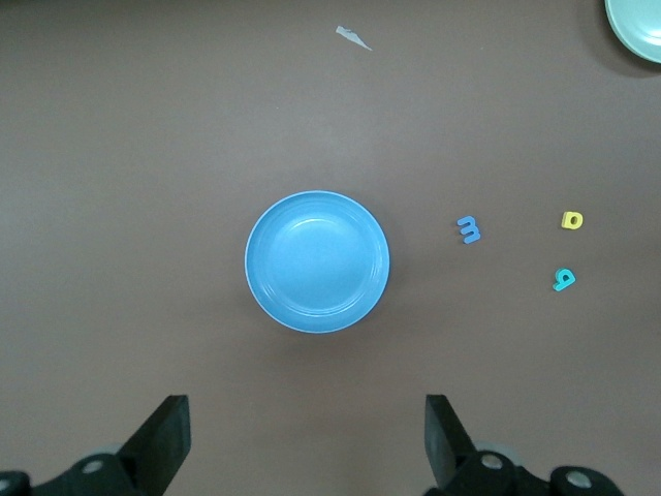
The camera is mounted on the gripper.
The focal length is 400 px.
Please compute the straight-line distance between the spot at pixel (400, 357) and the spot at pixel (233, 63). Give it in mm. Digits only.

473

Length of the straight line joining the spot at pixel (535, 265) and the spot at pixel (623, 185) (mm)? Digits only.

165

How far is the spot at pixel (535, 265) from me, looking through this camera (mm)? Digits only.

575

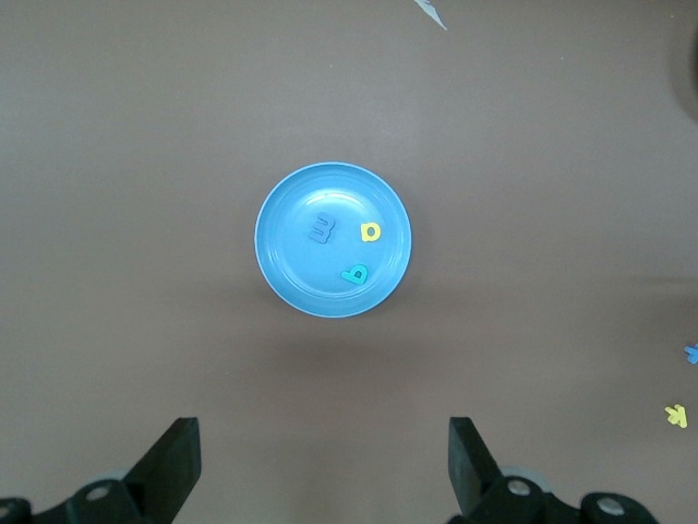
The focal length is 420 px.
Please compute the straight-line distance between the spot at pixel (620, 84) and the spot at pixel (132, 221). Give it in mm. Digits only.

649

Length of the straight line joining the spot at pixel (321, 309) and the spot at pixel (599, 498) (mm)? Digits only.

463

How far is the spot at pixel (132, 221) from me, looking through this camera (mm)? Digits only.

554

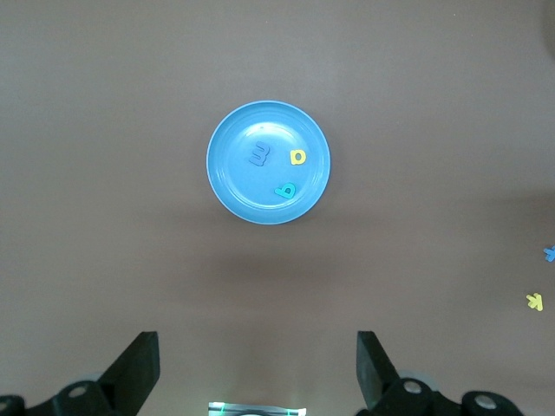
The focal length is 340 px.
Please compute the straight-line distance between the spot at pixel (72, 116) and the spot at pixel (197, 368). Give it in mm. Digits only.

502

Length of the straight line joining the spot at pixel (244, 115) and the spot at pixel (154, 321) (mm)? Digits only.

408

How far is the spot at pixel (154, 321) from me, looking through this camera (mm)? Digits only.

623

